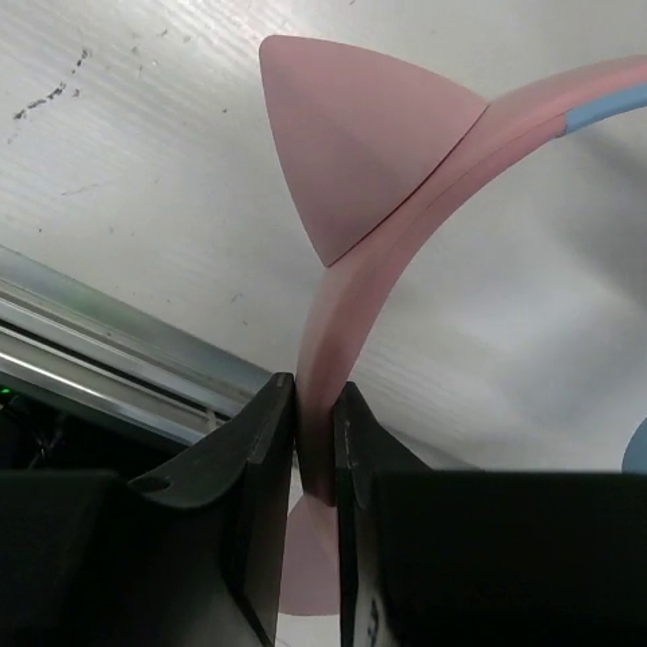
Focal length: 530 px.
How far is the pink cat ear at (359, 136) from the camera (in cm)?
11.9
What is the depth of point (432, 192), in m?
0.117
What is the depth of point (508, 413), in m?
0.292
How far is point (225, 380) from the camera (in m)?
0.266
